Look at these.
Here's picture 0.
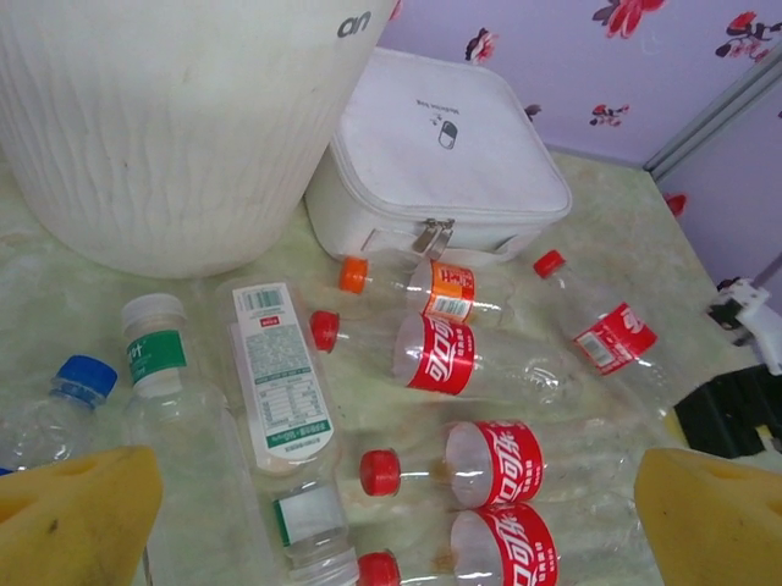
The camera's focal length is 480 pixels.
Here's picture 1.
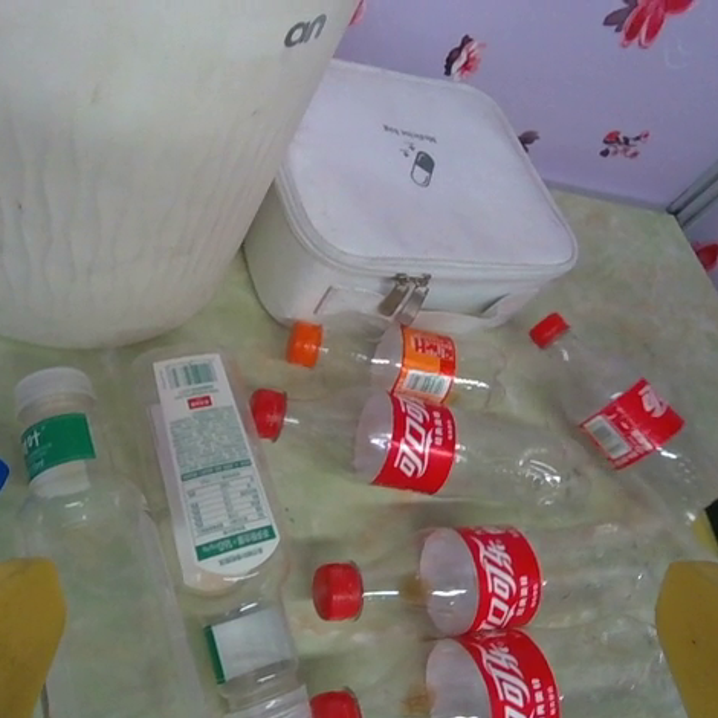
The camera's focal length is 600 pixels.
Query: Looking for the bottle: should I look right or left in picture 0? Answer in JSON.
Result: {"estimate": "left"}
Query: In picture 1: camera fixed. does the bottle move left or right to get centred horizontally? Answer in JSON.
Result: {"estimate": "right"}
